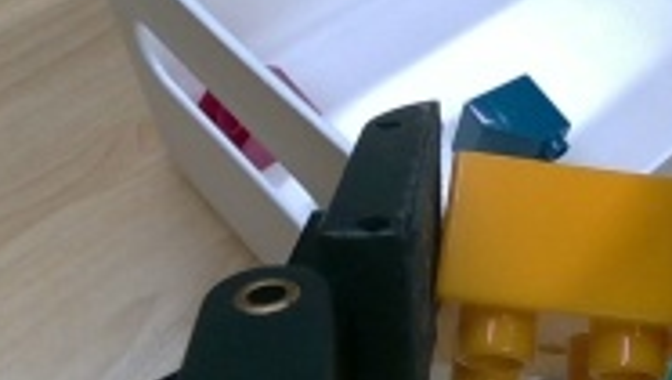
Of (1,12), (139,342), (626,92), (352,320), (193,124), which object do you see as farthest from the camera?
(1,12)

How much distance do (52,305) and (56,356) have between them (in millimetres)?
18

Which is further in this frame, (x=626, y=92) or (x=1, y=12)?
(x=1, y=12)

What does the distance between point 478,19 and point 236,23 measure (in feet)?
0.365

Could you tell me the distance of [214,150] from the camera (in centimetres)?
23.6

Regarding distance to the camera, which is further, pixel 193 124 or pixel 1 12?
pixel 1 12

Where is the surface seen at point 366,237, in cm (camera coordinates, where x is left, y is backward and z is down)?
(-0.3, -7.5, 0.4)

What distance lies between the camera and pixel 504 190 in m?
0.096

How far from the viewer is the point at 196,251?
30.5cm

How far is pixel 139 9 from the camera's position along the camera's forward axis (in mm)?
206

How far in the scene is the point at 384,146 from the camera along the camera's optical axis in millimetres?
93

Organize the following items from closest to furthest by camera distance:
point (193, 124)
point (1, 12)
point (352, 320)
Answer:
point (352, 320) → point (193, 124) → point (1, 12)

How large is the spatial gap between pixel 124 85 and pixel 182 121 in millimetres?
107

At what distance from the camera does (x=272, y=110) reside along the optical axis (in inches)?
6.60

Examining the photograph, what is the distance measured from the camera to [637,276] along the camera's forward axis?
0.089 meters

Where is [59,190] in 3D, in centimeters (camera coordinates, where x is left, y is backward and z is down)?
(10.1, -31.9, -0.1)

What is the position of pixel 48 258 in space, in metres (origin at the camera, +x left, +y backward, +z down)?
(0.099, -0.304, 0.023)

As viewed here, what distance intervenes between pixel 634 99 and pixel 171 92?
8.08 inches

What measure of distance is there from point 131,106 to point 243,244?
3.09 inches

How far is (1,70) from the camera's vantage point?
13.60 inches

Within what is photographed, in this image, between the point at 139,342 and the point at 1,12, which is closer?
the point at 139,342

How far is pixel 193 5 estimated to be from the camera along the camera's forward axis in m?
0.170

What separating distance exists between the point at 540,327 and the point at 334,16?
27.2 cm
